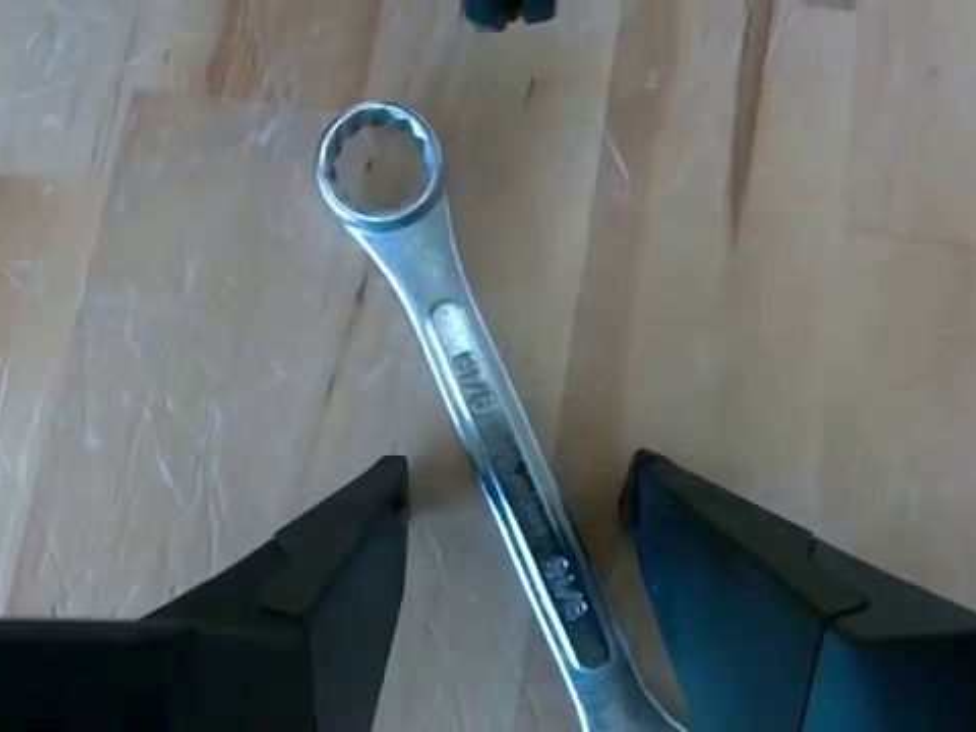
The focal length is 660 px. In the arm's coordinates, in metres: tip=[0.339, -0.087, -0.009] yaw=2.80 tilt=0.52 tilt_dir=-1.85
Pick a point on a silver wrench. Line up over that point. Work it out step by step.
Silver wrench: pixel (470, 387)
Going straight down, the gripper lands at: (530, 486)
Error right in the picture: about -0.010 m
Error up in the picture: about 0.016 m
Picture right, in the arm's axes = (cos(yaw), sin(yaw)) = (cos(2.80), sin(2.80)) = (-0.942, 0.335)
Picture up, in the arm's axes = (-sin(yaw), cos(yaw)) = (-0.335, -0.942)
Move = error right * picture right + error up * picture up = -0.010 * (-0.942, 0.335) + 0.016 * (-0.335, -0.942) = (0.004, -0.018) m
Target = tip + move = (0.339, -0.087) + (0.004, -0.018) = (0.343, -0.105) m
Distance to move = sqrt(0.004^2 + (-0.018)^2) = 0.018 m
Lined up to begin with (within 0.02 m)? 0.018 < 0.02, so yes
